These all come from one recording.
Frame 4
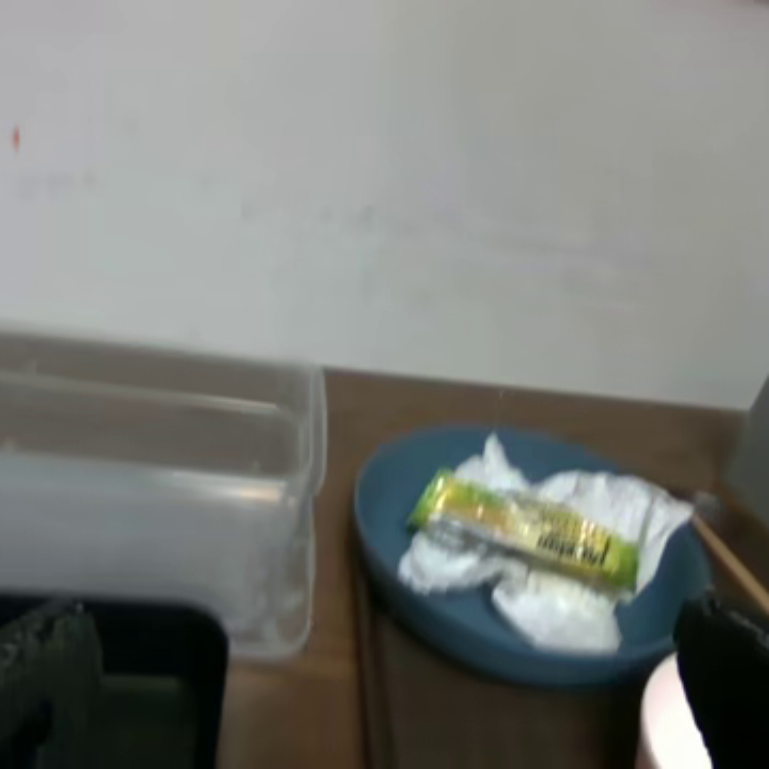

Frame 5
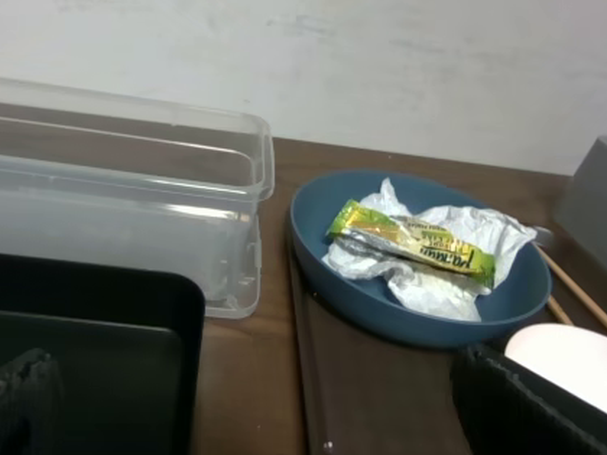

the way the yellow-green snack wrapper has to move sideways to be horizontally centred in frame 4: left.
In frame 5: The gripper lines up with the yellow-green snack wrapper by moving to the right.
